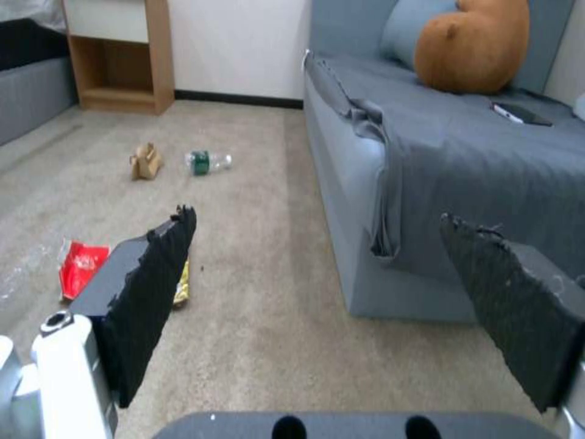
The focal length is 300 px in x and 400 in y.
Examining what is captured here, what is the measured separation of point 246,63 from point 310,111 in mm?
762

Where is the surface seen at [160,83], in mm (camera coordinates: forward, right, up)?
(1633, -733, 573)

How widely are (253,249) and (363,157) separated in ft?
1.302

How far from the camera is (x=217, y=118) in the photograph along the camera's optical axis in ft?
5.470

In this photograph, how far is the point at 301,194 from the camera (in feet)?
3.496

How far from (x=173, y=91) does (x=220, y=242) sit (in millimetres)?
1328

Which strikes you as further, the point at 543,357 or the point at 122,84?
the point at 122,84

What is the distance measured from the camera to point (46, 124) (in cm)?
136.6

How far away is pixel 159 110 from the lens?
1.625 meters

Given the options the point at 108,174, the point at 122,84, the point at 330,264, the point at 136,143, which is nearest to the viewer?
the point at 330,264

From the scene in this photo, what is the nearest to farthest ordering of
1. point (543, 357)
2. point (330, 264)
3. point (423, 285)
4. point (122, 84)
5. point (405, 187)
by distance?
point (543, 357) → point (405, 187) → point (423, 285) → point (330, 264) → point (122, 84)

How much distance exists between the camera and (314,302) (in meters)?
0.677

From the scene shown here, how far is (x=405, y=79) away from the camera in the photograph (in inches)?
40.11

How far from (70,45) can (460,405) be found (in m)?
1.898

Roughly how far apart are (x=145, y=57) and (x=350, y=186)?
5.515ft

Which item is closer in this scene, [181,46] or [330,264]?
[330,264]

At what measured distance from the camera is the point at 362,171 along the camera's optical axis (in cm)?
50.9

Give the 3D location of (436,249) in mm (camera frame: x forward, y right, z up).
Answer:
(509, 245, -35)

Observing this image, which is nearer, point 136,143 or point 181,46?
point 136,143

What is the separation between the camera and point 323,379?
1.761 ft

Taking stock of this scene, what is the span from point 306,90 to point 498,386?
3.981ft

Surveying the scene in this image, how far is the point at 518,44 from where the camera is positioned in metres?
0.867

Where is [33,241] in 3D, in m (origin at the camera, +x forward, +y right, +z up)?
(0.750, -0.659, -0.037)
